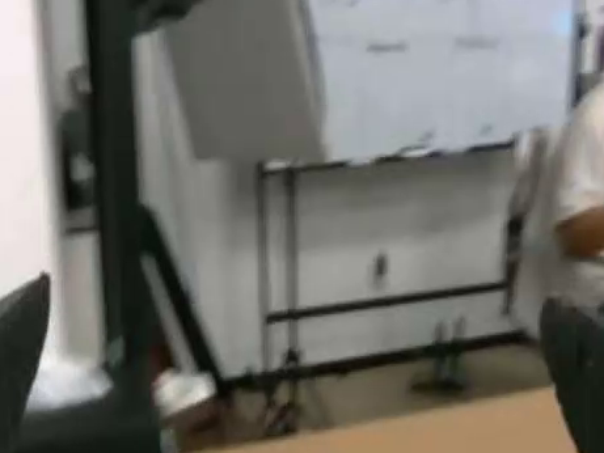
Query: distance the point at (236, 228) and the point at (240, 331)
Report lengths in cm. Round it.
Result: Roughly 39cm in a straight line.
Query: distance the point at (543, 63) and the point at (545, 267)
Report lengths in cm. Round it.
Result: Roughly 143cm in a straight line.
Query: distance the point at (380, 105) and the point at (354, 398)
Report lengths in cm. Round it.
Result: Roughly 105cm in a straight line.
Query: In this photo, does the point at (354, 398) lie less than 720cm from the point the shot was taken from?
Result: yep
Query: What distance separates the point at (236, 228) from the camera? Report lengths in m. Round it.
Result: 3.11m.
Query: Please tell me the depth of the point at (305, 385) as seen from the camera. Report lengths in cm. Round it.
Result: That's 322cm.
